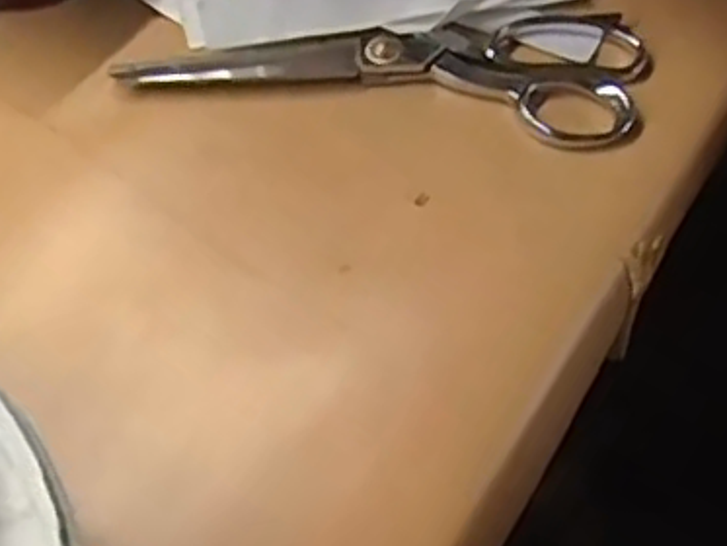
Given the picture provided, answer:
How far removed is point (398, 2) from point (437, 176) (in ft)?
0.338

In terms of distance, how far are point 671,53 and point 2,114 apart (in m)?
0.316

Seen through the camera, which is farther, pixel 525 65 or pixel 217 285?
pixel 525 65

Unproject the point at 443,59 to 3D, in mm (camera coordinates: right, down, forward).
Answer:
(37, -99, 498)

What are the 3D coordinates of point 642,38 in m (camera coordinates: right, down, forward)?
(0.134, -0.113, 0.513)

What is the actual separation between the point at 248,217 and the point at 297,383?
8.1 cm

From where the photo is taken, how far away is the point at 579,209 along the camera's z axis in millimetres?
458

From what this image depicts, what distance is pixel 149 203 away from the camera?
1.538 ft

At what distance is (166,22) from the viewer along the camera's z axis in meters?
0.526

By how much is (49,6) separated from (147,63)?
7.5 cm

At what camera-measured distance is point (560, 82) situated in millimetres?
489

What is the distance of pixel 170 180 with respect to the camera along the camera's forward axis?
47.4 cm

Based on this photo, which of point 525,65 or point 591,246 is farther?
point 525,65

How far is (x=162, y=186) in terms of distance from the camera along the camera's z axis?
0.473m

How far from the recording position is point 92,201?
47.1cm

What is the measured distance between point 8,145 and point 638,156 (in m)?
0.282

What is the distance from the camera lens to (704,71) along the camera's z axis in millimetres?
519

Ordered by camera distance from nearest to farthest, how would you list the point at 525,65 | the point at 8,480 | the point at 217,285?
the point at 8,480 → the point at 217,285 → the point at 525,65

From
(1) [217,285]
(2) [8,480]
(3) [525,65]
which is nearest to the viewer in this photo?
(2) [8,480]

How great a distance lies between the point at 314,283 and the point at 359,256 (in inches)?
0.86

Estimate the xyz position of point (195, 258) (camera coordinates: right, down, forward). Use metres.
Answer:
(-0.069, -0.007, 0.455)

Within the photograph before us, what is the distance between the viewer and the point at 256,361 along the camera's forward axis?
42.9 cm

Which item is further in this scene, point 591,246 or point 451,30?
point 451,30
